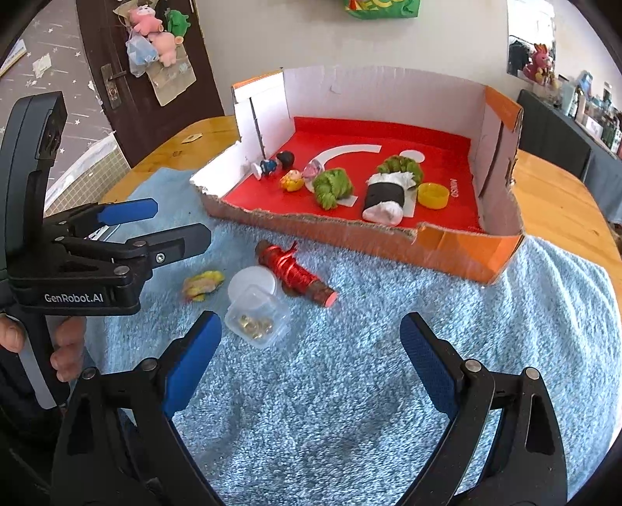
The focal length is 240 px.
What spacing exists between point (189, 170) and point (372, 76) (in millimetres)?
298

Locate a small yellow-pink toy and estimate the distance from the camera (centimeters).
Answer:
(204,284), 16.5 centimeters

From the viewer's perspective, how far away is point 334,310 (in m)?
0.156

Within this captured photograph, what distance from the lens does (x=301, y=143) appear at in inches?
12.63

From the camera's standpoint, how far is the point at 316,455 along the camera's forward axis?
0.096 m

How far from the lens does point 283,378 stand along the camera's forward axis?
130 mm

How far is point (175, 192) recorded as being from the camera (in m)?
0.293

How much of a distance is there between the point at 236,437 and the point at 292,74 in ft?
1.302

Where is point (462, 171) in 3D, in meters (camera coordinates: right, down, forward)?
(0.181, -0.091, 0.233)

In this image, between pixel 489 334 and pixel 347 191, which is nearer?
pixel 489 334

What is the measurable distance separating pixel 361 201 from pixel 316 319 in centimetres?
11.8

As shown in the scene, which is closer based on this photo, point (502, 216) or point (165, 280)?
point (502, 216)

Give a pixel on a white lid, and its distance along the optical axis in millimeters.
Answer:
[251,281], 168 millimeters

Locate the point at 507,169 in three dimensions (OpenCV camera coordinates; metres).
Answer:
(0.163, -0.065, 0.140)

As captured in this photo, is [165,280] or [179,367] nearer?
[179,367]

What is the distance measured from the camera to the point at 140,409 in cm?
4.4

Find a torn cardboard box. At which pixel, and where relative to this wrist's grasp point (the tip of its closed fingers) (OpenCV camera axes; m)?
[466, 249], offset (0.093, -0.036, -0.008)

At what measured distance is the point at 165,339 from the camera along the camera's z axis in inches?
6.07

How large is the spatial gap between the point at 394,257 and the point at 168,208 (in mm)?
270

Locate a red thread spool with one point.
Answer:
(296, 271)

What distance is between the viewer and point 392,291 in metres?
0.156
